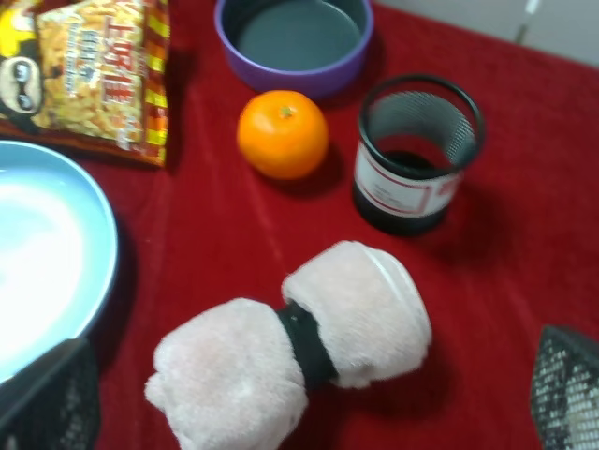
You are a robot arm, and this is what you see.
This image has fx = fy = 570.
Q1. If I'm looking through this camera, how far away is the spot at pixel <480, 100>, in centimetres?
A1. 53.1 centimetres or so.

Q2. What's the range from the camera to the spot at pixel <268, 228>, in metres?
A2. I'd estimate 0.464 metres.

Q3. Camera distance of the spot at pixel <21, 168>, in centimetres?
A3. I'd estimate 47.3 centimetres.

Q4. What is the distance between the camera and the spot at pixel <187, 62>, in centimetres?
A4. 54.7 centimetres.

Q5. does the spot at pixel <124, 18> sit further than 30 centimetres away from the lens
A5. Yes.

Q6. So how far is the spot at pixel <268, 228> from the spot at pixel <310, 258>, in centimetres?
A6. Just about 4.3 centimetres.

